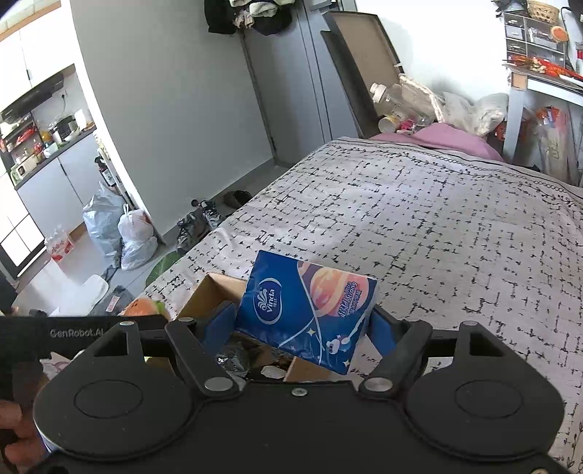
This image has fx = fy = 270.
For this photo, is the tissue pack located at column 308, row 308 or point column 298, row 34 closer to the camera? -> the tissue pack located at column 308, row 308
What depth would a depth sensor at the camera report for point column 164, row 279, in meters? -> 0.444 metres
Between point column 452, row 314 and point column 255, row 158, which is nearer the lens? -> point column 452, row 314
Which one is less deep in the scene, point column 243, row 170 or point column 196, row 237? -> point column 196, row 237
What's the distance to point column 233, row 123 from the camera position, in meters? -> 1.476 metres
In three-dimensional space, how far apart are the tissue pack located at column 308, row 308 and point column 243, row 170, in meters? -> 1.638 metres
